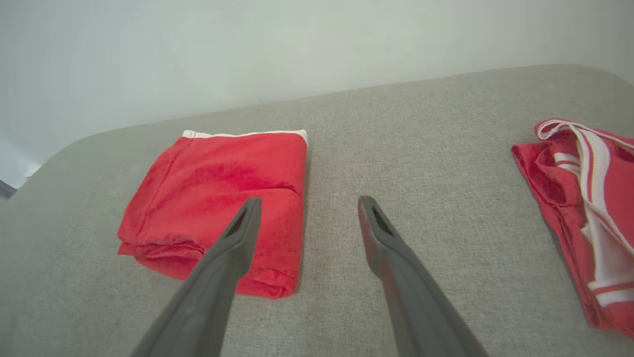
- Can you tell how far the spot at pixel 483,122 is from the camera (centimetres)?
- 27.0 centimetres
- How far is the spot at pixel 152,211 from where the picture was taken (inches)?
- 8.3 inches
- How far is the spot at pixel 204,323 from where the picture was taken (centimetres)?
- 5.9 centimetres
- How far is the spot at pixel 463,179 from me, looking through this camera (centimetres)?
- 22.7 centimetres
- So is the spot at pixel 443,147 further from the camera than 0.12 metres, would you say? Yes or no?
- Yes
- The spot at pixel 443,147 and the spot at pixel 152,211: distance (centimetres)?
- 29.0 centimetres
